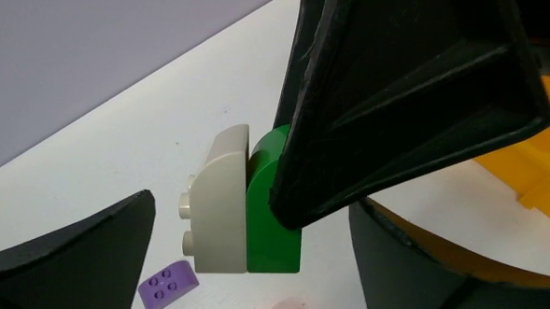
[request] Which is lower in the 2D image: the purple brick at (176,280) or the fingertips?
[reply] The purple brick at (176,280)
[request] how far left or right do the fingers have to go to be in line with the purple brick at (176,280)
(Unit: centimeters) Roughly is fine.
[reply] Left by 9 centimeters
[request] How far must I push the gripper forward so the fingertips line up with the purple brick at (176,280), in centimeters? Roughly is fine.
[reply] ~7 centimeters
